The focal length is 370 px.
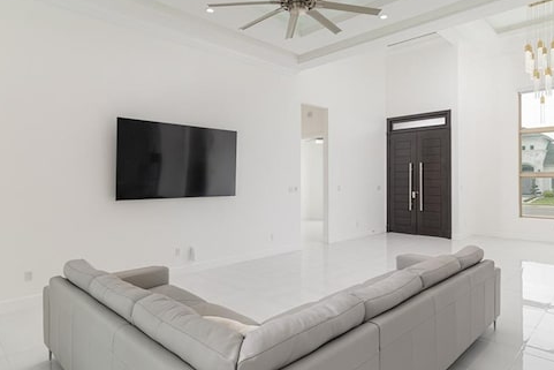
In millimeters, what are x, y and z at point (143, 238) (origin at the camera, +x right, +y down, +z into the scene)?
(-1633, 646, 4608)

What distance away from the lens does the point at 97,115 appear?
418 centimetres

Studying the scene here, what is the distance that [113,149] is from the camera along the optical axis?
4.31 meters

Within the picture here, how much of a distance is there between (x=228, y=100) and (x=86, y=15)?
6.65 ft

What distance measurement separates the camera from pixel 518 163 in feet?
23.9

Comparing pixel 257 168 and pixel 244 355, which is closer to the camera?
pixel 244 355

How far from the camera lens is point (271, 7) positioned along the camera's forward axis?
4377mm

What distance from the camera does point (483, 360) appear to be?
8.49 ft

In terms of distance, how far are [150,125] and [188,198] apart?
112 centimetres

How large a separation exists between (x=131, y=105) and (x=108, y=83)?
34cm

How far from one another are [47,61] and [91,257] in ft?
6.95

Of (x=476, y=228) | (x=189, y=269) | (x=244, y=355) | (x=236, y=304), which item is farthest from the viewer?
(x=476, y=228)

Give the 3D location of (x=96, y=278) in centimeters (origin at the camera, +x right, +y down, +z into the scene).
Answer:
(-100, 51, 209)

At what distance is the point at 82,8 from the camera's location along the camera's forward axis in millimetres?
3969

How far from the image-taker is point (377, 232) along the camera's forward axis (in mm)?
8228

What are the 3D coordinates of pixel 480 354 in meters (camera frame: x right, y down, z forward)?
(1.49, 1.23, 2.67)

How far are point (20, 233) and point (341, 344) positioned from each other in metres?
3.55

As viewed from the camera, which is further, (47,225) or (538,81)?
(538,81)

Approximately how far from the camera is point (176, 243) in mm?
4919

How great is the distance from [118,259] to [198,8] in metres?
3.06

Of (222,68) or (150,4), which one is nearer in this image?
(150,4)

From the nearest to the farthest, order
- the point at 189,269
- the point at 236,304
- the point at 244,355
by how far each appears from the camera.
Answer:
the point at 244,355 → the point at 236,304 → the point at 189,269

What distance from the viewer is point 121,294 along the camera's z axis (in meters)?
1.82
